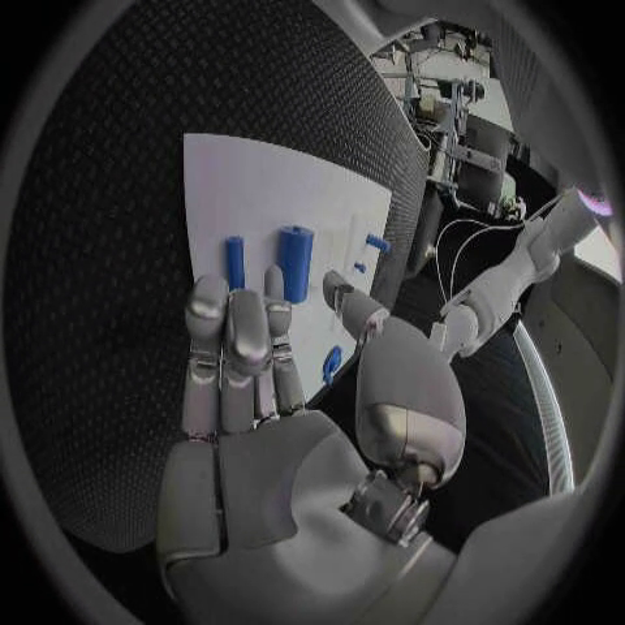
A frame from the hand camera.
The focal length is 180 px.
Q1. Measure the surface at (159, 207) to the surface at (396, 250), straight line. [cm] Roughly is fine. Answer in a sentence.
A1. The 3D distance between the surface at (159, 207) and the surface at (396, 250) comes to 57 cm.

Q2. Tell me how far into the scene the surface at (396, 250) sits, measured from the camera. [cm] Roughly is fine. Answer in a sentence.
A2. From the lens, the surface at (396, 250) is about 50 cm away.

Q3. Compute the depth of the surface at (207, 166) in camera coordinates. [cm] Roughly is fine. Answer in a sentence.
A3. The camera depth at the surface at (207, 166) is 9 cm.

